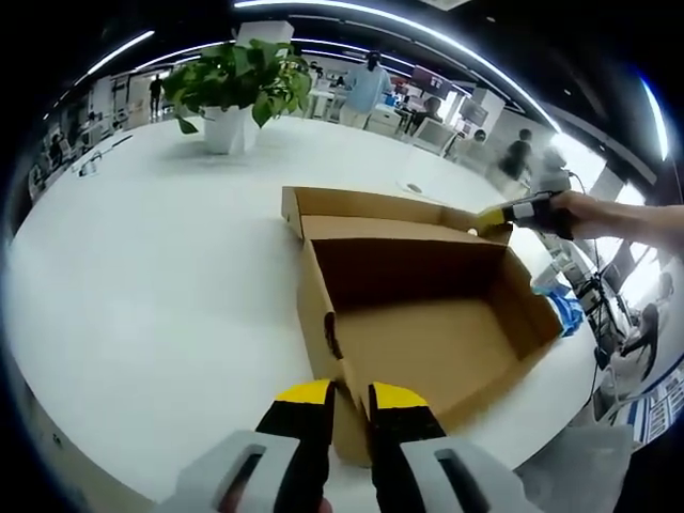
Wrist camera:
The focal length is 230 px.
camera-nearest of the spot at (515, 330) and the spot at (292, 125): the spot at (515, 330)
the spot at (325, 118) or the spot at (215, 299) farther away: the spot at (325, 118)
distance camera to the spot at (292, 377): 17.8 cm
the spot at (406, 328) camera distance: 22.3 cm
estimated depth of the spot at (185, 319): 17.6 cm
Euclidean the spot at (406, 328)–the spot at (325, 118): 311.9 cm
